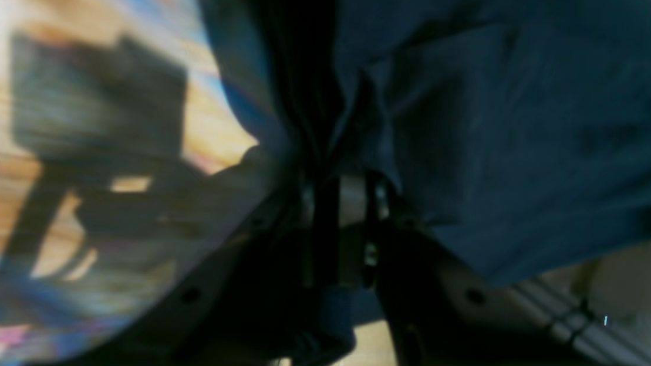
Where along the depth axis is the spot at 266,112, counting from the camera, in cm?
Its depth is about 12.1 cm.

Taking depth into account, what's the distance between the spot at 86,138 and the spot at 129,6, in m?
approx 0.043 m

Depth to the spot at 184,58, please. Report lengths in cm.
The camera is 10.6 cm from the spot at 184,58.

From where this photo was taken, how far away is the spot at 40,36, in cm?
That's 9.3 cm.

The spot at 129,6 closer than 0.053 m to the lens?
no

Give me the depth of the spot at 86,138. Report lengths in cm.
Maybe 10.6 cm.

